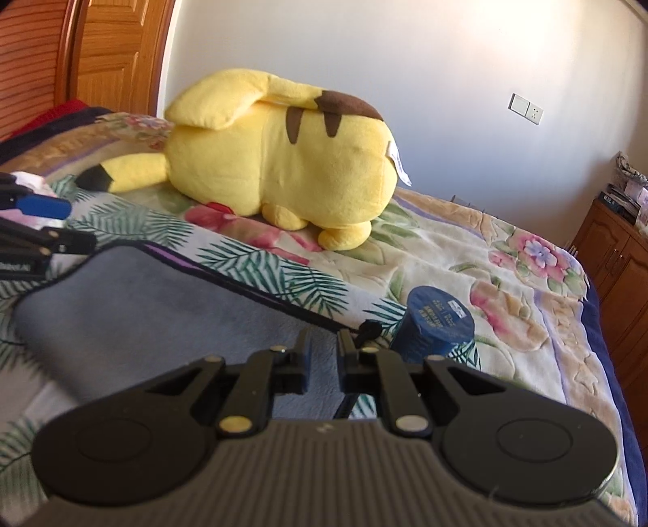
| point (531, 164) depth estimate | 109.8 centimetres |
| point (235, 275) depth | 30.2 centimetres |
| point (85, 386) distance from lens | 14.5 centimetres |
